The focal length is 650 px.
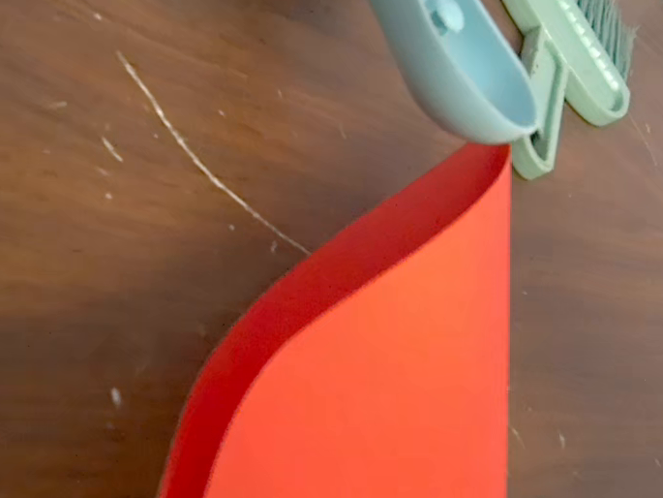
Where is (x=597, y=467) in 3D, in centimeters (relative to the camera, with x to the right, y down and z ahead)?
(8.2, 6.5, 22.0)

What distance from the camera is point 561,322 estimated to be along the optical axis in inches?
9.32

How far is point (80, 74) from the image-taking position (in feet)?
0.381

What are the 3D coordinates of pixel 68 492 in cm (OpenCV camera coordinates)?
(-3.9, 3.4, 9.1)

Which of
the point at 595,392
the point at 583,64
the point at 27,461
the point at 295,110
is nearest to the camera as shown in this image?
the point at 27,461

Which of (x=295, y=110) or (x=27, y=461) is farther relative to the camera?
(x=295, y=110)

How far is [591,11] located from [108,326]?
0.321m

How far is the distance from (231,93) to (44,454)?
0.084 m

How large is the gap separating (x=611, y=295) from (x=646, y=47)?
26.9 centimetres

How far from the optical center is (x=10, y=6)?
0.109m

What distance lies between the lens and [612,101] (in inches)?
13.23

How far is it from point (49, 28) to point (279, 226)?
60 mm

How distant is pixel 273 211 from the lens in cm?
14.4

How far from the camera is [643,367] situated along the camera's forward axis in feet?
0.912

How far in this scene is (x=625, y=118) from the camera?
0.380m

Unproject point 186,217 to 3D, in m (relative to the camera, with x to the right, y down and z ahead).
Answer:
(-0.029, -0.005, 0.124)

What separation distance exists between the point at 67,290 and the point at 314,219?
66 millimetres

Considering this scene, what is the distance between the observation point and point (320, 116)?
168 millimetres

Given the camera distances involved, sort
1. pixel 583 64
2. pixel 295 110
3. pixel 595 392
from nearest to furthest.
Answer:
pixel 295 110, pixel 595 392, pixel 583 64

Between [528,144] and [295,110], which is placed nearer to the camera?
[295,110]

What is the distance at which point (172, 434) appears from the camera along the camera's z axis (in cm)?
10.7
